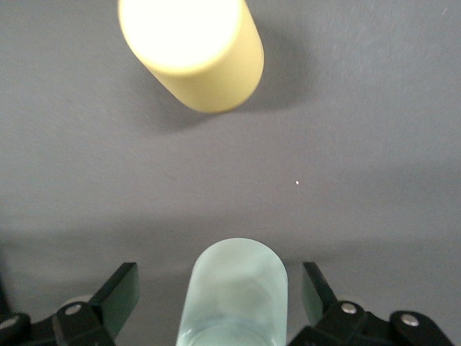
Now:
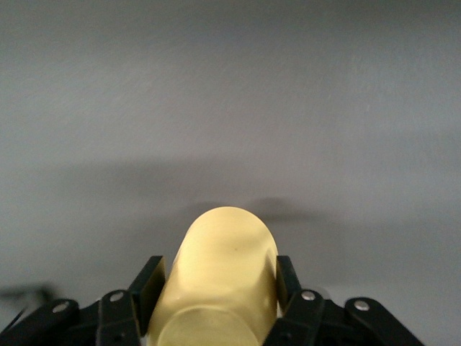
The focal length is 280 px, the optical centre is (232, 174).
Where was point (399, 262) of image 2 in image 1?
[379, 109]
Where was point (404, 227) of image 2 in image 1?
[378, 64]
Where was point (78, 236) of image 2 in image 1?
[5, 128]
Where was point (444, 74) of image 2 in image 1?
out of view
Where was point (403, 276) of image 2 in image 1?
[387, 127]
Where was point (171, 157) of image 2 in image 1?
[106, 14]
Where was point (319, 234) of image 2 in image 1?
[282, 85]
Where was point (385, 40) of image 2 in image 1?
out of view
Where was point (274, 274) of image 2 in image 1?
moved
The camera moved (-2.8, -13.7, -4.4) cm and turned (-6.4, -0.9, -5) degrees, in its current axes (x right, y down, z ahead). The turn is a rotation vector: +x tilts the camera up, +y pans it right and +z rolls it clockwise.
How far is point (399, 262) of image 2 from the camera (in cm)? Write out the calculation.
In image 1: (379, 109)
Lens distortion: small
Corrected for the turn = (379, 109) rotated by (6.4, 0.9, 5) degrees = (396, 88)
Disparity in y = 88 - 262 = -174 px
Pixels from centre = 88 - 174 = -86 px
Depth = (focal length · move down - pixels from centre · move ahead) / disparity = (280 · (-13.7) - (-86) · (-4.4)) / (-174) = (-3836 - 378.4) / (-174) = -4214.4 / (-174) = 24.2 cm
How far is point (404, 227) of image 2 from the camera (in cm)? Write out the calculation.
In image 1: (378, 64)
Lens distortion: small
Corrected for the turn = (378, 64) rotated by (6.4, 0.9, 5) degrees = (402, 39)
Disparity in y = 39 - 227 = -188 px
Pixels from centre = 39 - 174 = -135 px
Depth = (focal length · move down - pixels from centre · move ahead) / disparity = (280 · (-13.7) - (-135) · (-4.4)) / (-188) = (-3836 - 594) / (-188) = -4430 / (-188) = 23.6 cm
